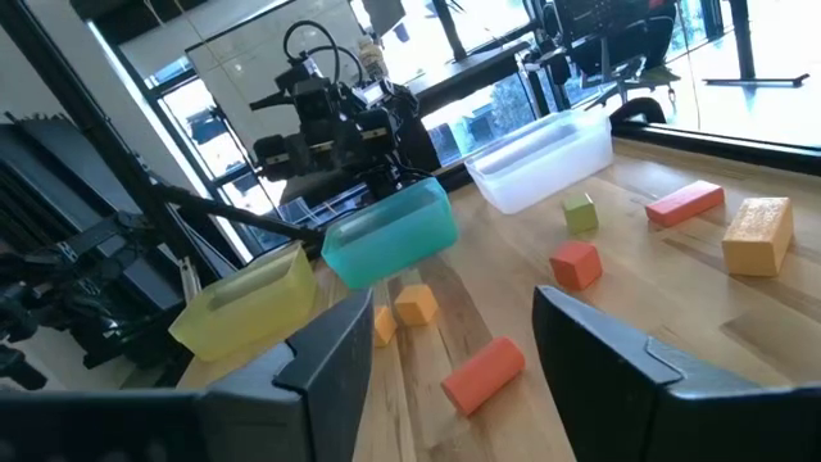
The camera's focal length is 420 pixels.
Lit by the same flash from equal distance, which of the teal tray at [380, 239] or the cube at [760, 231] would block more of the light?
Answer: the teal tray
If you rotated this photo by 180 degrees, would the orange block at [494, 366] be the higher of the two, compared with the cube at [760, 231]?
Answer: yes
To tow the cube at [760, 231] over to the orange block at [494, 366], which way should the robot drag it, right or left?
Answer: left
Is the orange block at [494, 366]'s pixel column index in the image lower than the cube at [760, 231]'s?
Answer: yes
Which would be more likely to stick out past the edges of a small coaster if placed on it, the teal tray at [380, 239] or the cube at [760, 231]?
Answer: the teal tray
